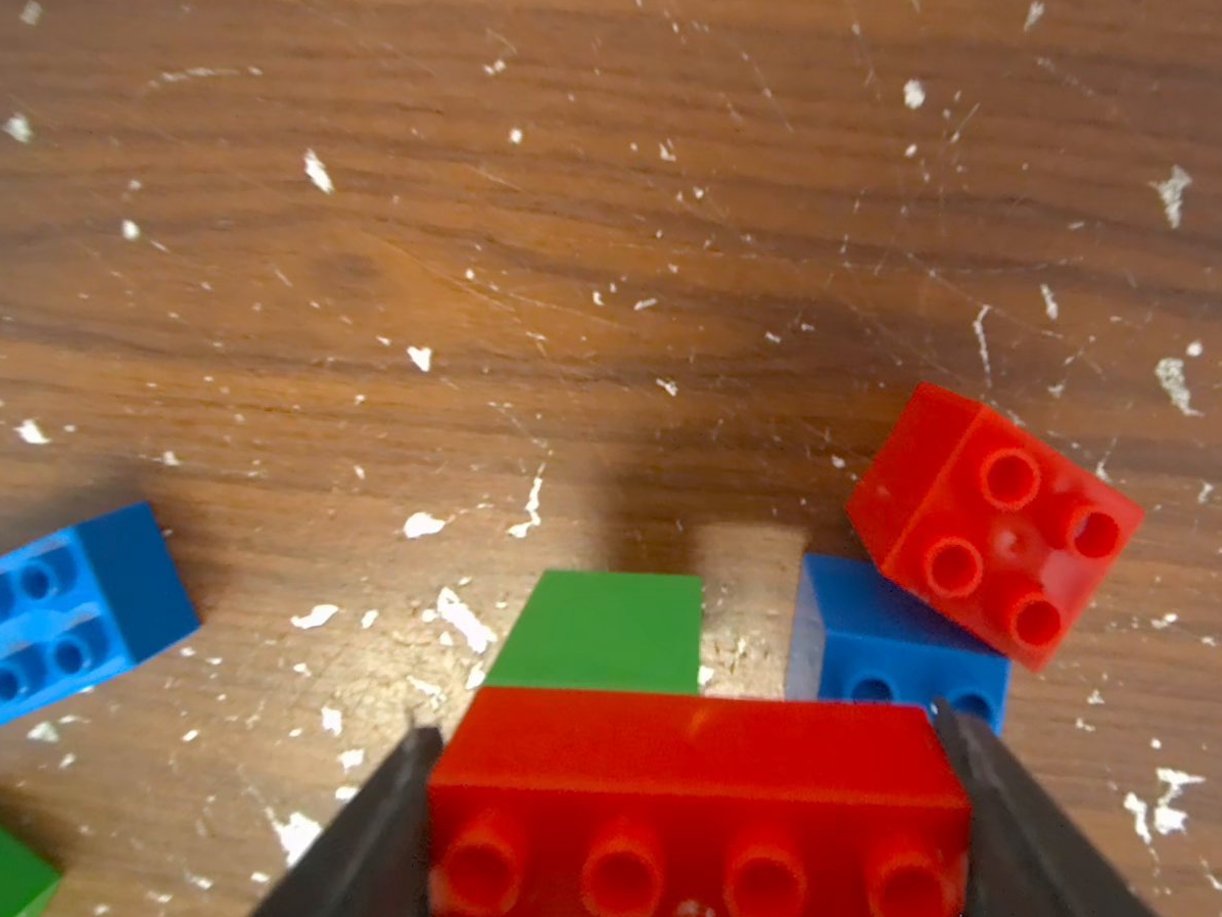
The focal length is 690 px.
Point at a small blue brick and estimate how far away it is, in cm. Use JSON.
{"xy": [50, 620], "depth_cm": 14.7}
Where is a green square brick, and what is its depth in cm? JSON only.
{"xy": [609, 629], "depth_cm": 11.4}
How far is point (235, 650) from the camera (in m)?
0.165
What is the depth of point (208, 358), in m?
0.160
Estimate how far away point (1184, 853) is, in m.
0.154
